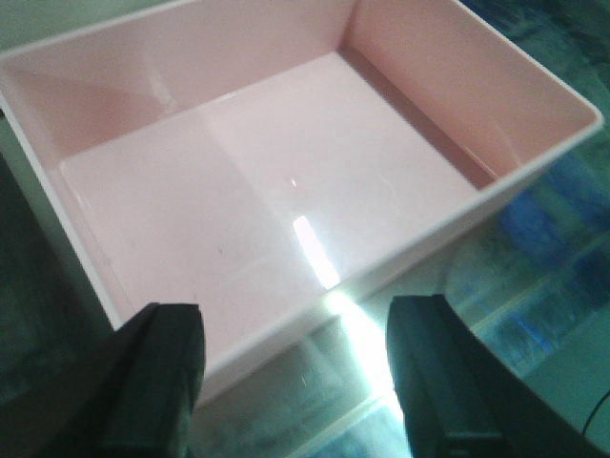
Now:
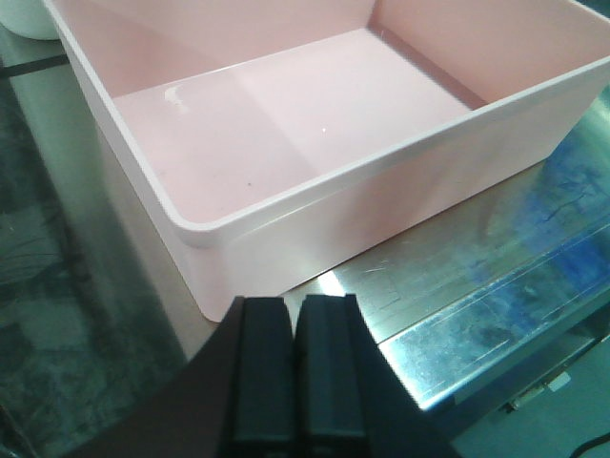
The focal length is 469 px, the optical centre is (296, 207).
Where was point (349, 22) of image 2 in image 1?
[318, 47]
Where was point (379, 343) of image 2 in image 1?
[343, 418]
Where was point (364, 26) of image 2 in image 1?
[335, 50]
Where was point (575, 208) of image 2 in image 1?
[529, 259]
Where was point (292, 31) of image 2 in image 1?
[259, 65]
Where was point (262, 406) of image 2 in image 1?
on the gripper
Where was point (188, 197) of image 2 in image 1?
[160, 270]
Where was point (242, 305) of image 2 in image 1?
on the gripper
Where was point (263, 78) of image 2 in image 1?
[232, 120]
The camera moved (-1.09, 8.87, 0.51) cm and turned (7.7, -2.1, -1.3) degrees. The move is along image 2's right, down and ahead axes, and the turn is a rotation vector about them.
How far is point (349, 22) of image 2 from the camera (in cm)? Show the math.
Same point in image 1: (318, 47)
Lens distortion: small
With the camera's turn undone = (318, 47) rotated by (-7.7, 2.1, 1.3) degrees = (337, 115)
Parallax in y = 115 − 22 = 93 px
Pixels from centre = 115 − 207 = -92 px
Depth = (focal length × move down − pixels from centre × move ahead) / parallax = (469 × 8.87 − (-92) × 0.51) / 93 = (4160.03 − (-46.92)) / 93 = 4206.95 / 93 = 45.2 cm
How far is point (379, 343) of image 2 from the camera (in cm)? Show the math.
Same point in image 1: (343, 418)
Lens distortion: small
With the camera's turn undone = (343, 418) rotated by (-7.7, 2.1, 1.3) degrees = (359, 502)
Parallax in y = 502 − 343 = 159 px
Pixels from centre = 502 − 207 = 295 px
Depth = (focal length × move down − pixels from centre × move ahead) / parallax = (469 × 8.87 − 295 × 0.51) / 159 = (4160.03 − 150.45) / 159 = 4009.58 / 159 = 25.2 cm
